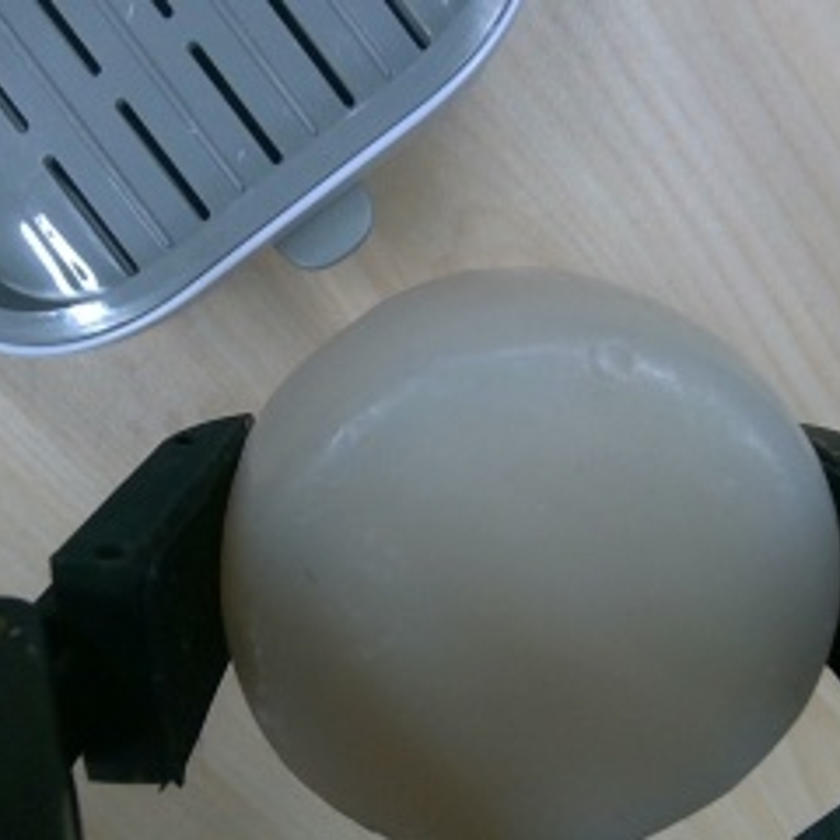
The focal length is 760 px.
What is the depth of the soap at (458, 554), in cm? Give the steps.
Physical size: about 6.3 cm
Endpoints: (225, 554), (838, 554)
Size in the image = 838 - 225 = 613 px
Distance = focal length * physical size / size in the image = 760 * 6.3 / 613 = 7.8 cm
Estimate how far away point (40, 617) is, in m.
0.065
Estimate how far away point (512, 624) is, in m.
0.075
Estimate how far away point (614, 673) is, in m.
0.077
